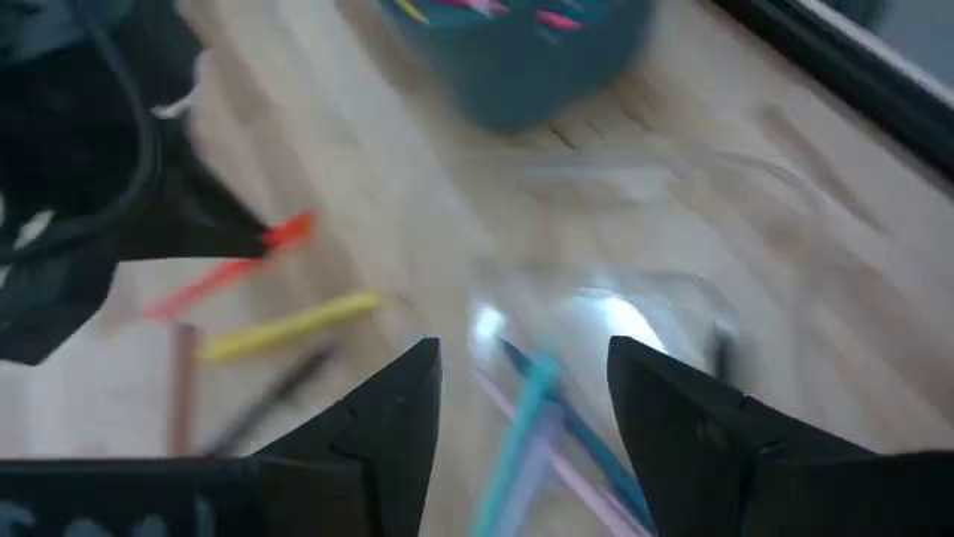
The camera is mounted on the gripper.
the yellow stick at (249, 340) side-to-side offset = left by 17.1 cm
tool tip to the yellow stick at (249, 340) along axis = 20.3 cm
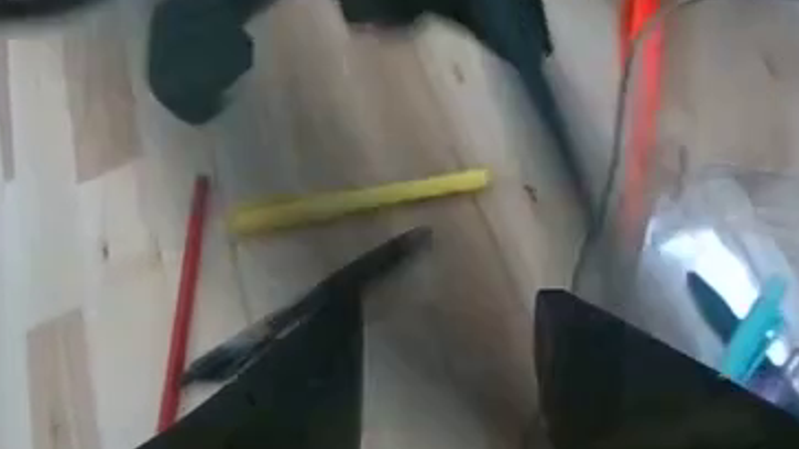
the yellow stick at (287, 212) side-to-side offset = left by 5.8 cm
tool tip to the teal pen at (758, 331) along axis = 12.3 cm
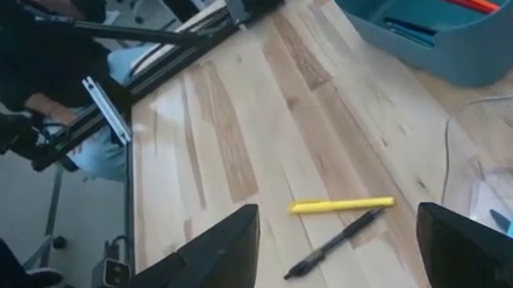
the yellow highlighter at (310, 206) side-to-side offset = left by 0.2 cm
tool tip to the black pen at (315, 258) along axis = 26.9 cm
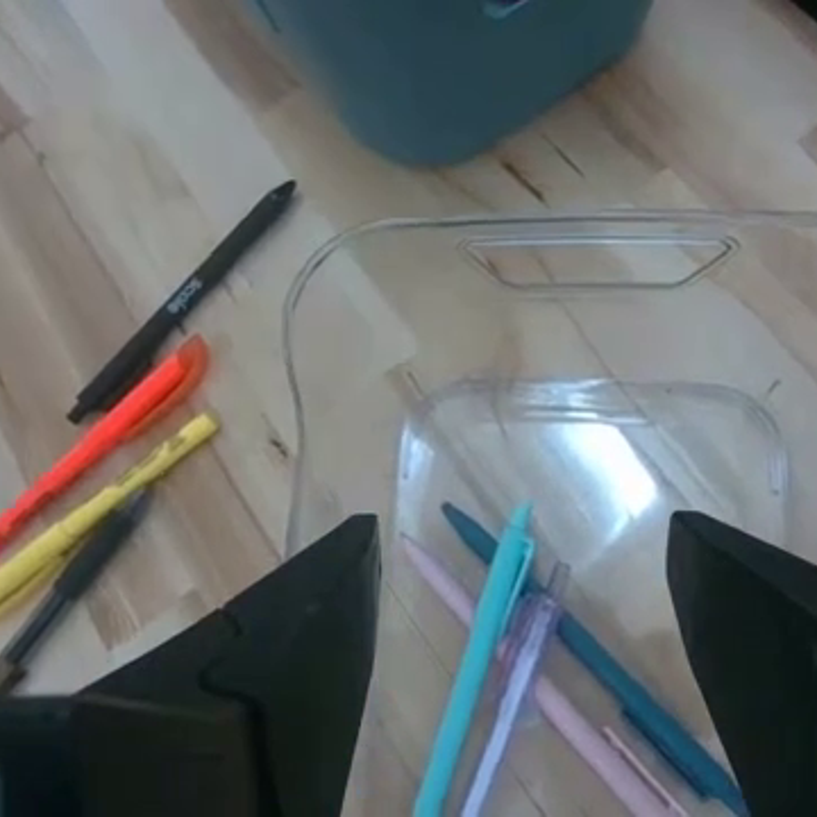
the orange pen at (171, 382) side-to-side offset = left by 13.3 cm
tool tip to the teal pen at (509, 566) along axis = 12.4 cm
